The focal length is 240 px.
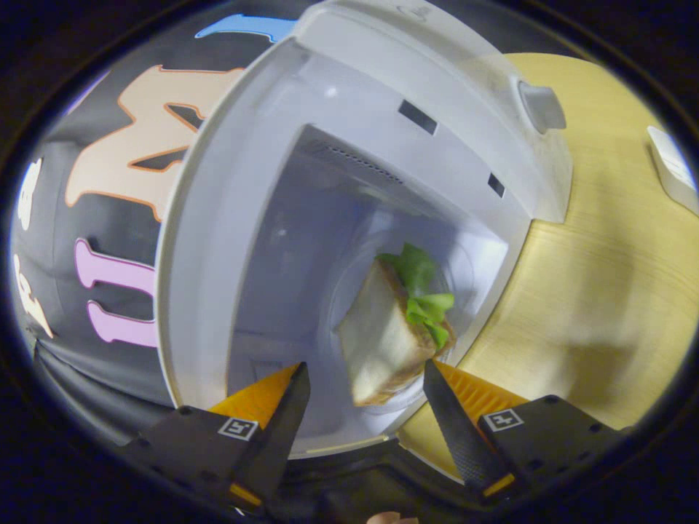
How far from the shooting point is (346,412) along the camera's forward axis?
233mm

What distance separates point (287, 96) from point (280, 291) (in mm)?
321

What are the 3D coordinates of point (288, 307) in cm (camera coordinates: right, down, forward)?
(-9.8, 8.2, 35.9)

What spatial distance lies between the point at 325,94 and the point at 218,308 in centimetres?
10.3

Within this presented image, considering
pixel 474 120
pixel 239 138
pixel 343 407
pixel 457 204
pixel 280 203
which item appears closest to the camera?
pixel 239 138

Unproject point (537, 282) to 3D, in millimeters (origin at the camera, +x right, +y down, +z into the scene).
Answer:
(182, 22, 172)

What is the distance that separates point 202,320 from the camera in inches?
2.93

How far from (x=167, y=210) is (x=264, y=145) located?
4.1 cm

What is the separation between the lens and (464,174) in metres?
0.116

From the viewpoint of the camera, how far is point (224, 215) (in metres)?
0.069

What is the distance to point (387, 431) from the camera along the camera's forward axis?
212mm

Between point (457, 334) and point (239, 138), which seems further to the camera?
point (457, 334)

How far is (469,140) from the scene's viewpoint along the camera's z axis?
10.1 cm

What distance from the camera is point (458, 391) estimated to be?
0.091m

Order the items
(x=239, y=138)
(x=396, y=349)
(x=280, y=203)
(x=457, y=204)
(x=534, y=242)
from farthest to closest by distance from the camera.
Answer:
(x=280, y=203) > (x=534, y=242) > (x=396, y=349) > (x=457, y=204) > (x=239, y=138)

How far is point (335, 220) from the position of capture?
0.357 metres

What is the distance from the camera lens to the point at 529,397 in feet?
0.439

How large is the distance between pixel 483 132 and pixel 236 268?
0.448 feet

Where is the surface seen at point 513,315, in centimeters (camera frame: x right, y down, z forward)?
(16.2, 6.0, 18.5)

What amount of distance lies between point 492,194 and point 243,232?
153 millimetres

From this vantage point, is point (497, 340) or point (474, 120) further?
point (497, 340)

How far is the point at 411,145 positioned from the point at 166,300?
12.8 centimetres

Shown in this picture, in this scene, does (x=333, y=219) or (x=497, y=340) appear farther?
(x=333, y=219)
